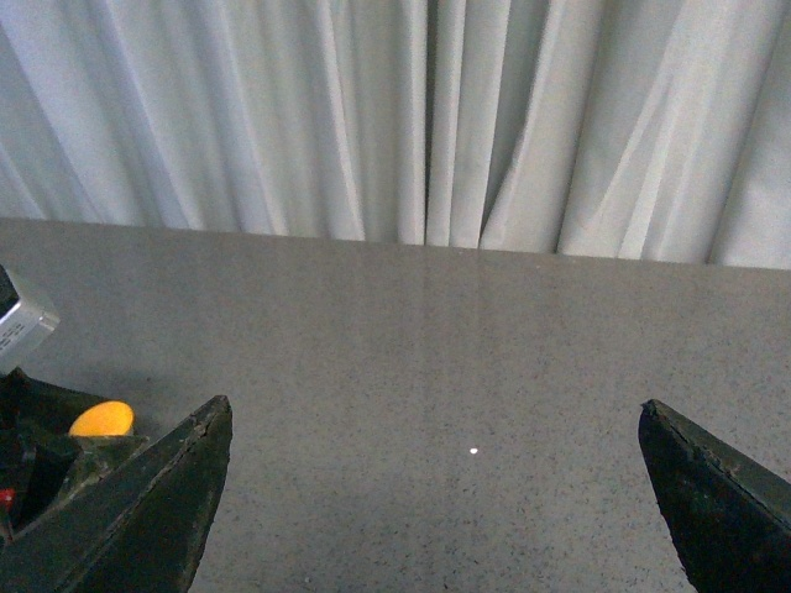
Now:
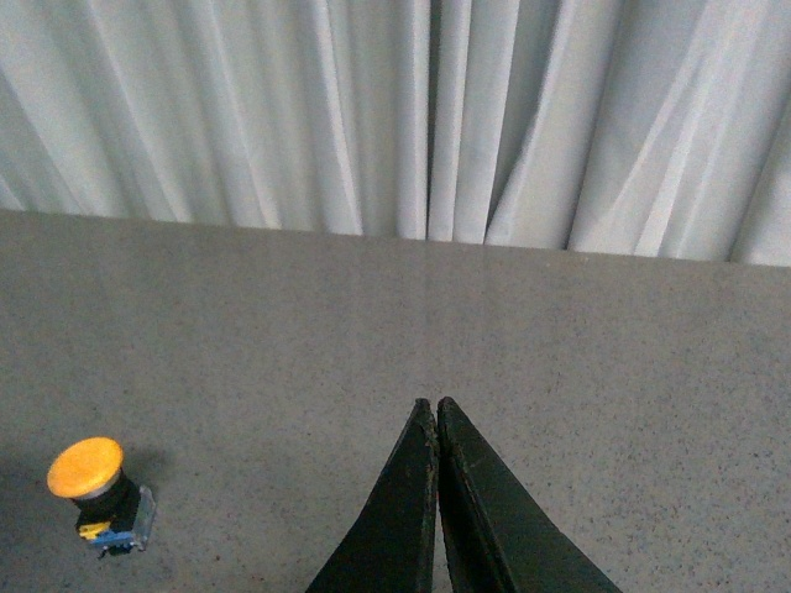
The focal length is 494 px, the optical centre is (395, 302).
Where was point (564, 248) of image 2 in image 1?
[553, 252]
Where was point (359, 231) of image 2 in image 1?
[361, 237]
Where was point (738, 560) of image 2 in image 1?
hidden
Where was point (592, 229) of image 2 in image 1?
[578, 234]
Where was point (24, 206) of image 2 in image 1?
[45, 215]
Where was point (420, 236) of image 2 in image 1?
[419, 242]
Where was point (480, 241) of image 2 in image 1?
[474, 246]
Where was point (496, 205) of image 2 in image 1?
[489, 212]
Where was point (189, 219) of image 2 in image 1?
[202, 226]
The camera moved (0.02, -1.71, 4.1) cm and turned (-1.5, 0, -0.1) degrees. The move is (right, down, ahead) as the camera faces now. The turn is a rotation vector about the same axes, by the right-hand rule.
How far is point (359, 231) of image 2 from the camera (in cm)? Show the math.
In image 1: (361, 237)
Lens distortion: small
Without the rotation = (361, 237) rotated by (1.5, 0, 0.1) degrees = (361, 224)
Parallax in y = 224 − 231 = -7 px, too small to triangulate
Depth ≈ 66.7 cm
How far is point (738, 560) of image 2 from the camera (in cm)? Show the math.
In image 1: hidden, so can't triangulate
Depth ≈ 28.9 cm
